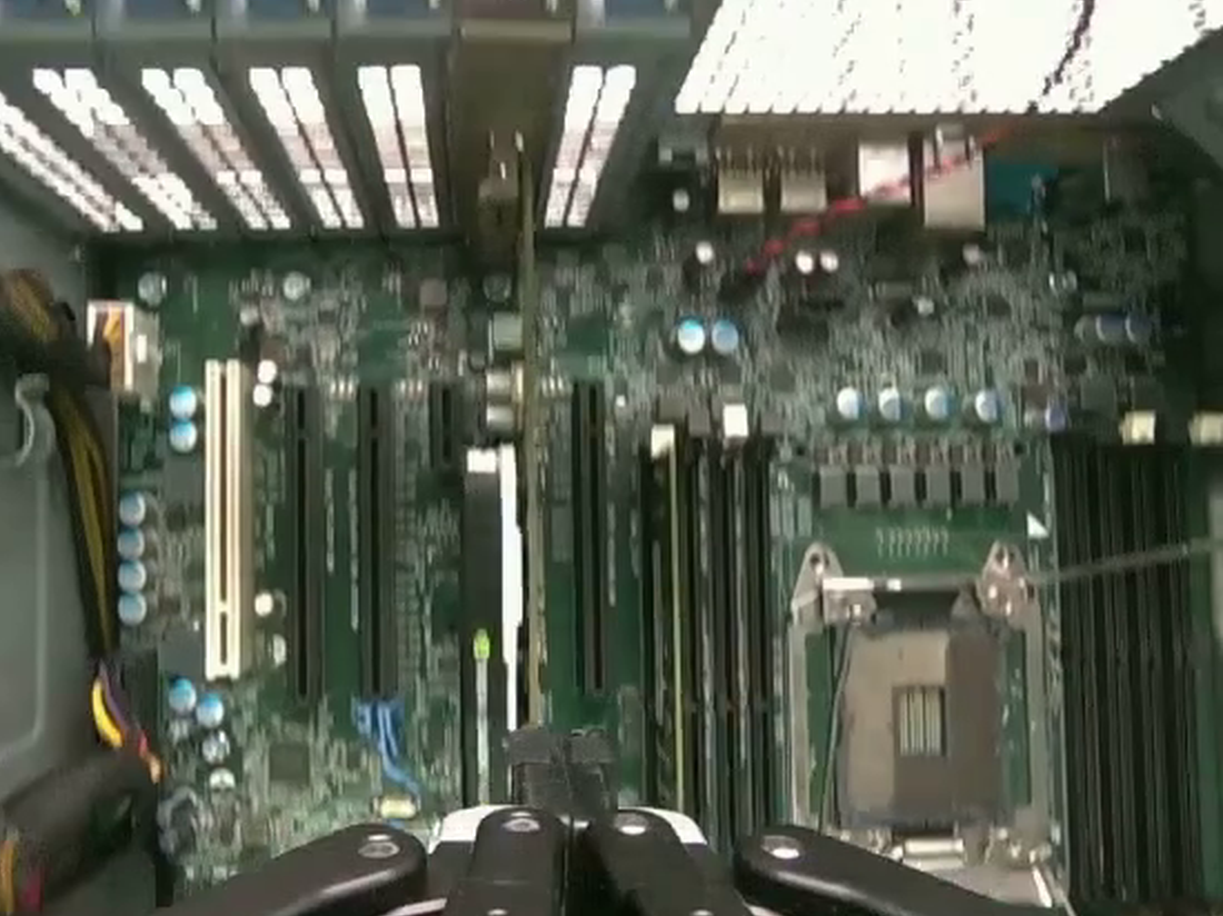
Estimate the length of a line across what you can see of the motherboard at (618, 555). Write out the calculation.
Actual size ≈ 29.5 cm
Edge pixels: (126, 560), (1135, 550)
Apparent size = √((1135 − 126)² + (560 − 550)²) = 1009 px
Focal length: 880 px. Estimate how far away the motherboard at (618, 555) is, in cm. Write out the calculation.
Distance from the camera = focal length × actual size / apparent size = 880 × 29.5 / 1009 = 25.7 cm
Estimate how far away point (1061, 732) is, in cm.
25.5
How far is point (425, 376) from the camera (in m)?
0.255
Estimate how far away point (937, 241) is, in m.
0.257
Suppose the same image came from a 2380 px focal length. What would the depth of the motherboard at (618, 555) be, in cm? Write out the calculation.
Distance from the camera = focal length × actual size / apparent size = 2380 × 29.5 / 1009 = 69.6 cm
